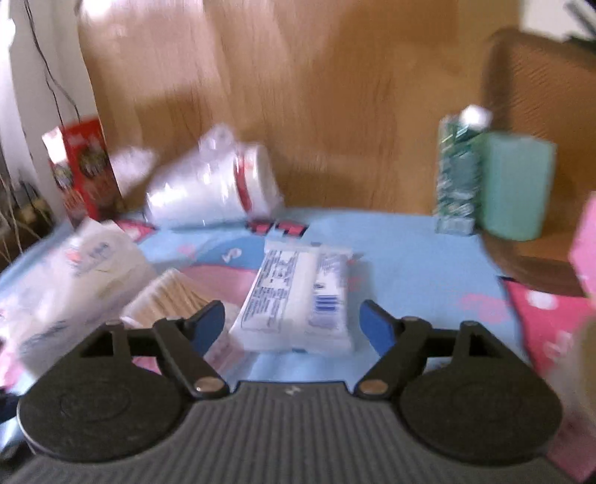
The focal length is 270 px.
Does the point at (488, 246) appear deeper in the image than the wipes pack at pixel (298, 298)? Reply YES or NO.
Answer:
YES
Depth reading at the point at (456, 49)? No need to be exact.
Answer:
8 in
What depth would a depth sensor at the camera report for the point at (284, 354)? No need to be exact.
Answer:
6 in
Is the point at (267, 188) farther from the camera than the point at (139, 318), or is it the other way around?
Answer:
the point at (267, 188)
